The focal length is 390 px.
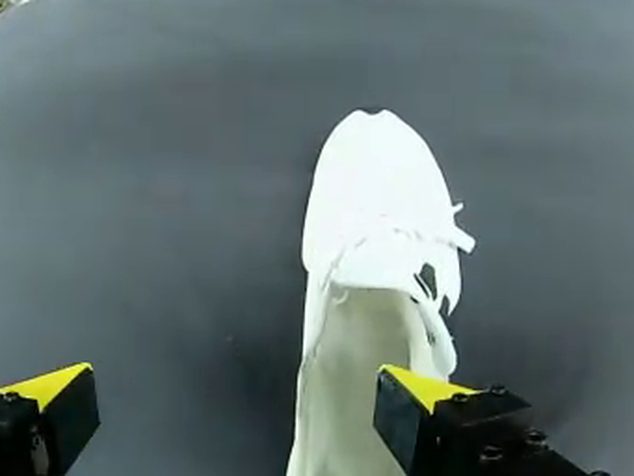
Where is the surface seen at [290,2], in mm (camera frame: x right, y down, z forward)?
(-17, -249, 364)

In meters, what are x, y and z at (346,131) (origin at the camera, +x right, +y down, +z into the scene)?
(0.022, -0.071, 0.259)

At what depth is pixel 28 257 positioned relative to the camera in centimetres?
32.4

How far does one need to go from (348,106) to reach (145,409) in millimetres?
304

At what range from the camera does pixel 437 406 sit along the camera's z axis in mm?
81

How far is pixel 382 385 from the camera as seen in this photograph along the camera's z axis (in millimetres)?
107

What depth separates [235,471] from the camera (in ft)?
0.84

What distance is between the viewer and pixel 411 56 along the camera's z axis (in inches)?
12.96

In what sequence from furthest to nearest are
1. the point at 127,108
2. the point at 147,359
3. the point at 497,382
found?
the point at 127,108, the point at 147,359, the point at 497,382

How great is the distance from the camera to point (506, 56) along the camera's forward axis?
31.9 centimetres

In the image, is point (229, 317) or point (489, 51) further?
point (489, 51)

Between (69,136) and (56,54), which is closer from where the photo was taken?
(69,136)

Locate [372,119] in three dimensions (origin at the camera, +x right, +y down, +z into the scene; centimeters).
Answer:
(4.0, -7.9, 25.9)

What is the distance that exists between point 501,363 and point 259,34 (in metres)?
0.37

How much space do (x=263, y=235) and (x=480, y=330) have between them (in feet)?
0.59

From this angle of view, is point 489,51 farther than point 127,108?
No

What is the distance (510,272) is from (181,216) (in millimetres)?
268

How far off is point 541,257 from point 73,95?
0.50 m

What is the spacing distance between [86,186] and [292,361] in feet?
0.85

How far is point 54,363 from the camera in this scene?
0.29 meters

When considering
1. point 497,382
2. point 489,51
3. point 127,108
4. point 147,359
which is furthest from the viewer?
point 127,108

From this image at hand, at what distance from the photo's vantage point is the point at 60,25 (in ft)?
1.39

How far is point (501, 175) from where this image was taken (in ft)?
0.96
